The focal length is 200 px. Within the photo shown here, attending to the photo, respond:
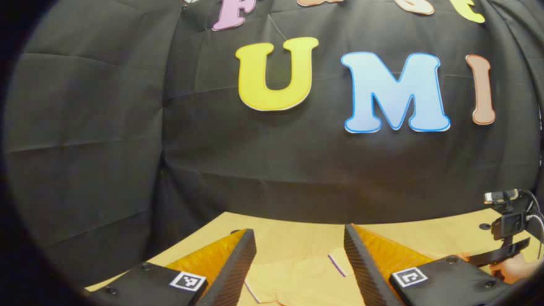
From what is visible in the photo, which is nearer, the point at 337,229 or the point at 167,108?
the point at 337,229

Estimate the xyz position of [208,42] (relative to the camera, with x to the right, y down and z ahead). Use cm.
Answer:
(-35.0, -62.7, 83.4)

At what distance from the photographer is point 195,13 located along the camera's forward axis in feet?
2.819

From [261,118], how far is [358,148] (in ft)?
1.264

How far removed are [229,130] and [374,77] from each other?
61.5 centimetres

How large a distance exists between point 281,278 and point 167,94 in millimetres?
1078

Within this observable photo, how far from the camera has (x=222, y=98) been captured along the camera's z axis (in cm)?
81.0

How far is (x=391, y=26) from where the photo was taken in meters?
0.528

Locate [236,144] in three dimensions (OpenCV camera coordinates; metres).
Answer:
(-0.147, -0.036, 0.814)

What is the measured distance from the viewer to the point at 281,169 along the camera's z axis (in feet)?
2.483

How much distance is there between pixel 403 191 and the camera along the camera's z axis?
605mm

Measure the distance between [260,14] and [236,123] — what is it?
2.000 feet

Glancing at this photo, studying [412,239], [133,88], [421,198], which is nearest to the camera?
[412,239]

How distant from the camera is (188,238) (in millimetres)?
601

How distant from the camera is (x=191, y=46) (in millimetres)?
873

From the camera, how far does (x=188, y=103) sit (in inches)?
34.79

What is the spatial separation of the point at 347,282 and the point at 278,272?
0.591 ft

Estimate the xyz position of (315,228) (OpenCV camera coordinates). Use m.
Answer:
(0.150, 0.317, 0.667)

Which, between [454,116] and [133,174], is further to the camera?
[133,174]

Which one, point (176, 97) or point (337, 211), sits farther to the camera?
point (176, 97)

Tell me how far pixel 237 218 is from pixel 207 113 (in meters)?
0.529

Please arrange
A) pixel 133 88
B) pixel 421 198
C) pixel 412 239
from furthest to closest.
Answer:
pixel 133 88 → pixel 421 198 → pixel 412 239

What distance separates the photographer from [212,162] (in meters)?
0.869
